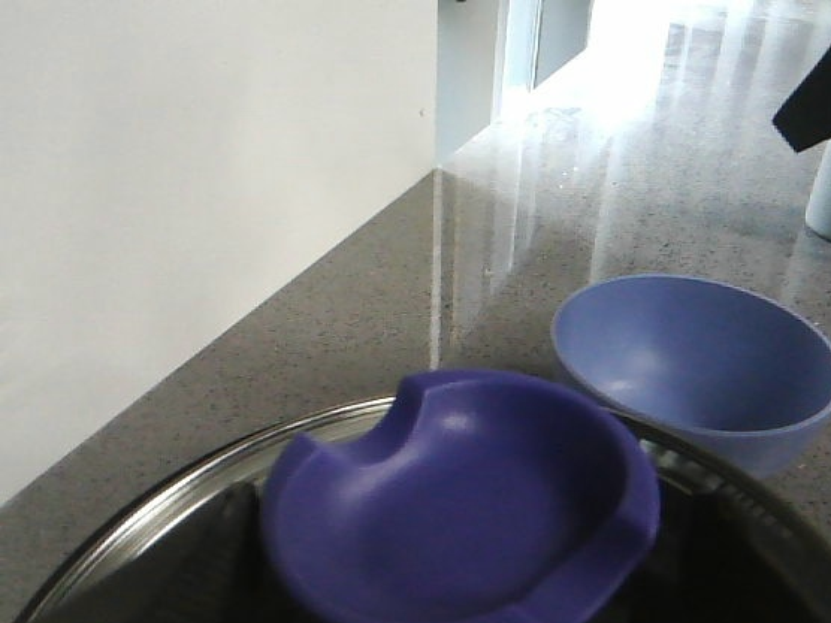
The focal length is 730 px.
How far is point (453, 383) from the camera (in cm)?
13.7
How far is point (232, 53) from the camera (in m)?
0.430
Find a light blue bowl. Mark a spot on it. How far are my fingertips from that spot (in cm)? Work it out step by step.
Where the fingertips would meet: at (476, 538), depth ≈ 11.6 cm
Light blue bowl: at (706, 359), depth ≈ 45.3 cm
Forward = object depth − fingertip depth = 45.3 − 11.6 = 33.7 cm
Right of the fingertips ≈ 14.0 cm
Down from the fingertips ≈ -1.4 cm
Distance = √(forward² + right² + down²) = √(33.7² + 14.0² + (-1.4)²) = 36.5 cm
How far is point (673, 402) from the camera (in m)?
0.443
